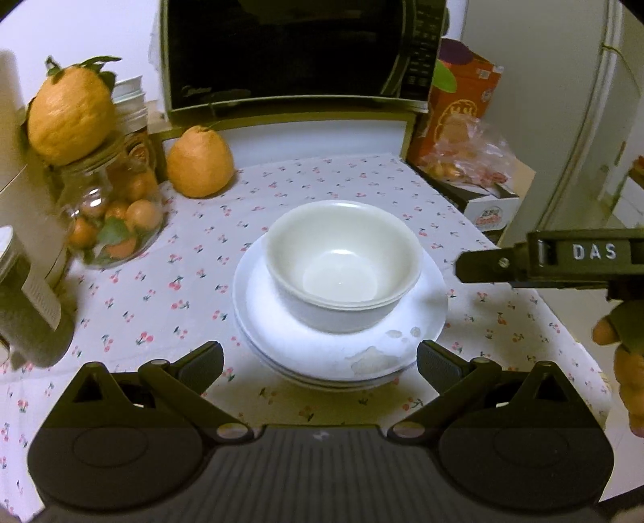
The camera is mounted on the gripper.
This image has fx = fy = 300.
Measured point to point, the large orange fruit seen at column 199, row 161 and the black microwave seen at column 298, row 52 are 20.4 cm apart.
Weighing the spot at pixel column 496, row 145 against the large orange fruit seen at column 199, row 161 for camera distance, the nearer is the large orange fruit seen at column 199, row 161.
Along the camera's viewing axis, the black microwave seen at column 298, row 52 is 33.0 cm out.
